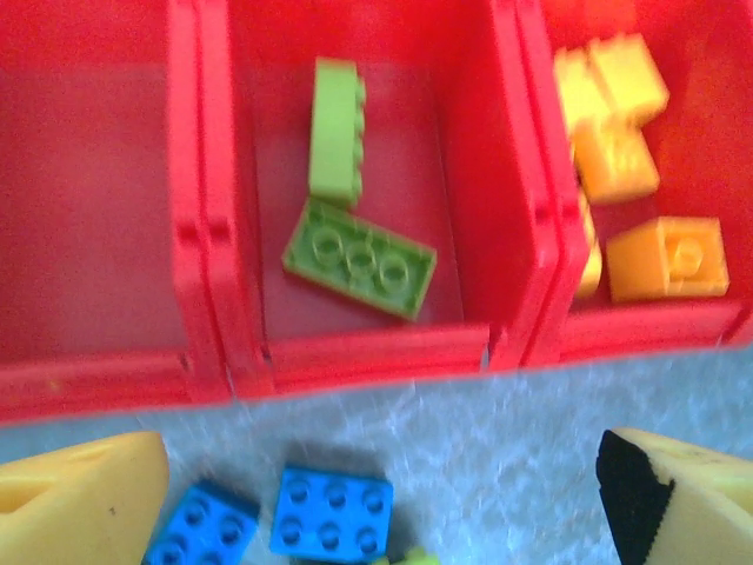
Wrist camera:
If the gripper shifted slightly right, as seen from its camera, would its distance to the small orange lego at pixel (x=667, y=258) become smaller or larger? smaller
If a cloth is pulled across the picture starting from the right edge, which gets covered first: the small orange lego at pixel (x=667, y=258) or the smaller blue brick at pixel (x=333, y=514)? the small orange lego
